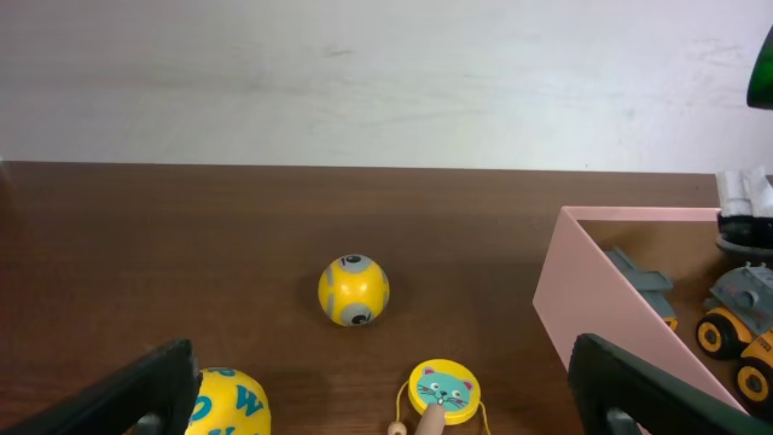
Nudge the yellow lettered ball at [232, 405] a little leftward in the picture: are the cat-face rattle drum at [443, 389] and the yellow lettered ball at [232, 405] then closer together or further apart?

further apart

If a robot asked for the leftmost of the yellow lettered ball at [232, 405] and the yellow eye ball at [353, 290] picked the yellow lettered ball at [232, 405], did it make a mistake?

no

When painting this scene from back to front, would the yellow eye ball at [353, 290] be painted after the yellow lettered ball at [232, 405]?

no

Would a depth camera at this viewpoint give the yellow eye ball at [353, 290] a greater depth reading than the yellow lettered ball at [232, 405]?

yes

If this image were a map with north pointing up, which of the yellow lettered ball at [232, 405] or the yellow eye ball at [353, 290] would lie further north?

the yellow eye ball

